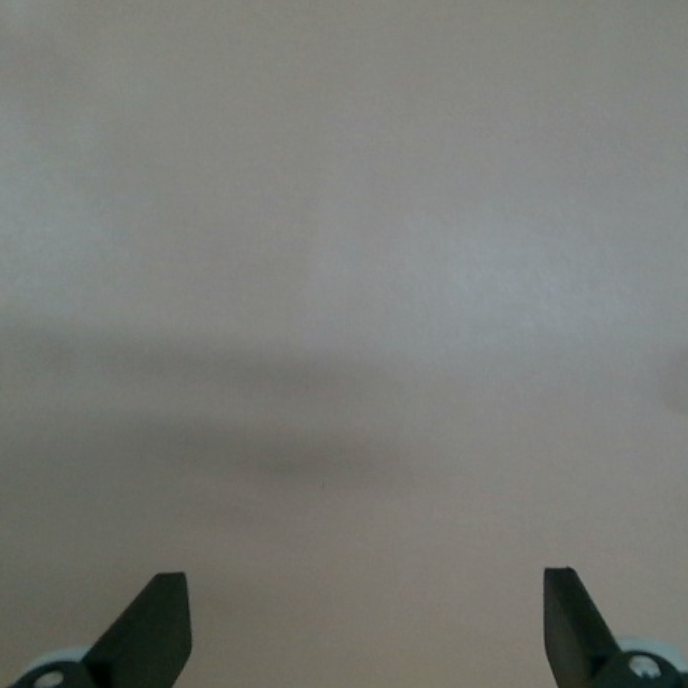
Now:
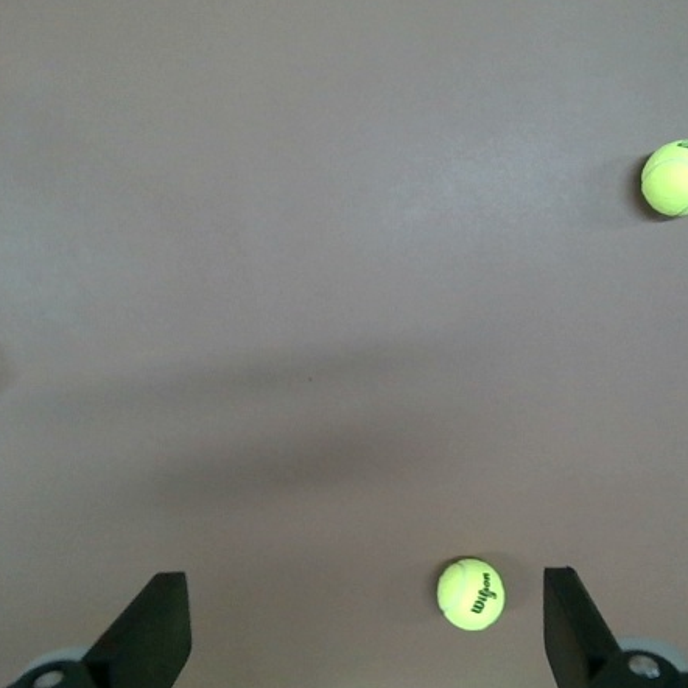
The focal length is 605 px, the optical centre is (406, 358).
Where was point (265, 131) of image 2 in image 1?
[353, 212]
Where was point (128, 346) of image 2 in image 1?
[134, 393]
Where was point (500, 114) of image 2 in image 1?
[602, 265]
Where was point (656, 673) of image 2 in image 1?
on the gripper
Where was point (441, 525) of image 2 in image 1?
[417, 681]
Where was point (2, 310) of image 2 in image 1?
[7, 316]
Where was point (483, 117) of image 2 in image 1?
[584, 264]
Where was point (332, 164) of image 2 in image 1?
[414, 265]
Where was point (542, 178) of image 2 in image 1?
[628, 342]
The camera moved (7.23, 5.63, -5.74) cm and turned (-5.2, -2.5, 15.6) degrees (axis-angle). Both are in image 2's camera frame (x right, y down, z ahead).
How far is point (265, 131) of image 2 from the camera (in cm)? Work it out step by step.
Match in image 1: (353, 212)
Lens distortion: small
With the camera's turn undone = (353, 212) rotated by (5.2, 2.5, -15.6) degrees = (333, 171)
Disparity in x = 333 - 265 = 68 px
Pixels from centre = 333 - 406 = -73 px
Depth = (focal length * move right - pixels from centre * move ahead) / disparity = (605 * 7.23 - (-73) * (-5.74)) / 68 = (4374.15 - 419.02) / 68 = 3955.13 / 68 = 58.2 cm
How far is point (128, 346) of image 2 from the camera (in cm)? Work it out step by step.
Match in image 1: (134, 393)
Lens distortion: small
With the camera's turn undone = (134, 393) rotated by (5.2, 2.5, -15.6) degrees = (178, 405)
Disparity in y = 405 - 346 = 59 px
Pixels from centre = 405 - 358 = 47 px
Depth = (focal length * move down - pixels from centre * move ahead) / disparity = (605 * 5.63 - 47 * (-5.74)) / 59 = (3406.15 - (-269.78)) / 59 = 3675.93 / 59 = 62.3 cm
